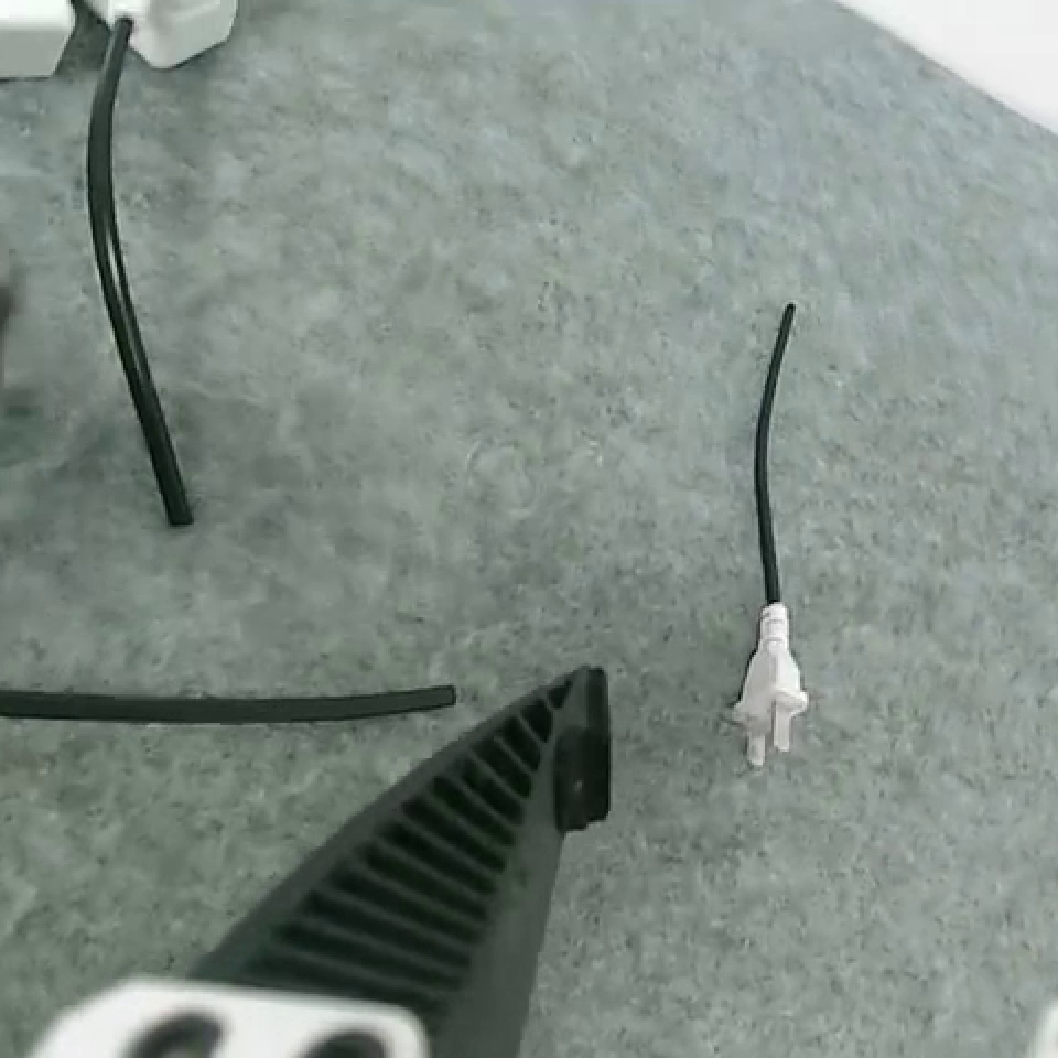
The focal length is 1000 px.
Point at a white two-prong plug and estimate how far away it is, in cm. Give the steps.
Position in the image: (774, 695)
Edges: (747, 678), (808, 696)
Size in the image = sqrt((808 - 747)**2 + (696 - 678)**2) = 64 px
Actual size ~ 2.0 cm
Depth = focal length * actual size / size in the image = 1000 * 2.0 / 64 = 31.2 cm
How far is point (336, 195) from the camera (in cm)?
29.9
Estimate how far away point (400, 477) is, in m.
0.279
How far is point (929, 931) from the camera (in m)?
0.325
